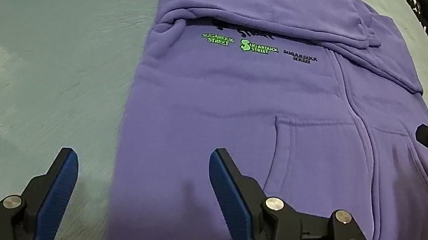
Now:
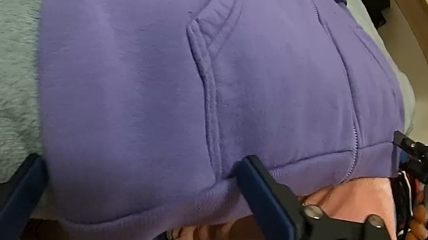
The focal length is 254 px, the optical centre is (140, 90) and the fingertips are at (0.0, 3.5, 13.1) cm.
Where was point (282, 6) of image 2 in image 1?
[330, 189]
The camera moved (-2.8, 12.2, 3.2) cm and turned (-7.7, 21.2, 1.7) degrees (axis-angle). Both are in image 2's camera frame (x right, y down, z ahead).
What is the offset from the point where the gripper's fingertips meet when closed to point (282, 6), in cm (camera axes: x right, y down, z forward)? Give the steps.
Same point in image 1: (330, 189)
Lens distortion: too large to triangulate
Depth ≈ 17.6 cm
Right of the camera ≈ 11.6 cm
Down from the camera ≈ -6.9 cm
From the fingertips = (right, down, depth) - fingertips = (11.6, -6.9, 17.6) - (0.0, 3.5, 13.1) = (11.6, -10.4, 4.5) cm
If I closed now, would that point be between the fingertips? no
